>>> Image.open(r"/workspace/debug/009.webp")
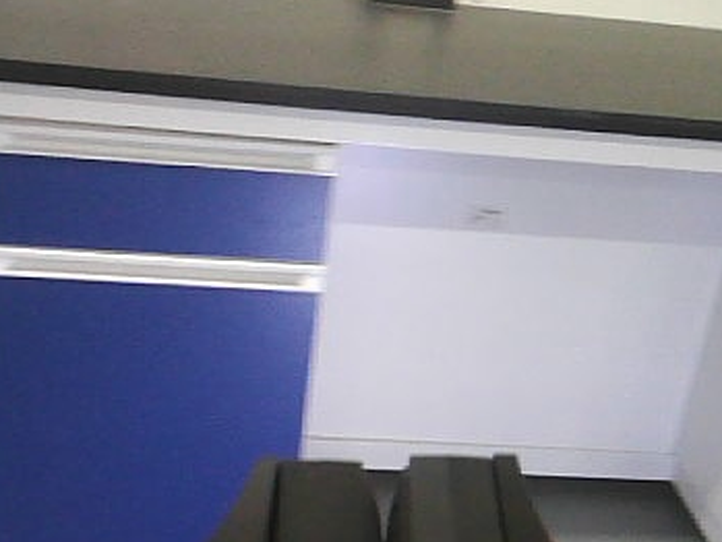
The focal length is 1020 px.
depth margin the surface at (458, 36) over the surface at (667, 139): 0.32 m.
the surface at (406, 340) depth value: 1.70 m.
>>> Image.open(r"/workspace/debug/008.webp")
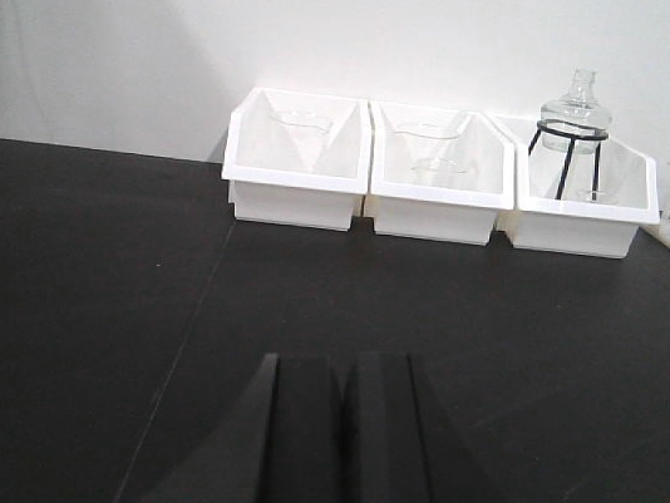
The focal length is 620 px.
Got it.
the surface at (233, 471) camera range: 0.08 m.
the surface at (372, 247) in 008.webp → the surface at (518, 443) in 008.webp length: 0.30 m.
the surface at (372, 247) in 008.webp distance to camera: 0.66 m.
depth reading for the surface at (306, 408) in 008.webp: 0.10 m.
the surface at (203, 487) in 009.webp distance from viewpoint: 1.34 m.
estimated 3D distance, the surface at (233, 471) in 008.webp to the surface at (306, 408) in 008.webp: 0.02 m.
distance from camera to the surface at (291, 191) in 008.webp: 0.67 m.
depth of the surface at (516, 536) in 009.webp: 0.10 m.
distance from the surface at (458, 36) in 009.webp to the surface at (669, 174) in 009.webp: 0.41 m.
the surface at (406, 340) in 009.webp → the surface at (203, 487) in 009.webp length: 0.48 m.
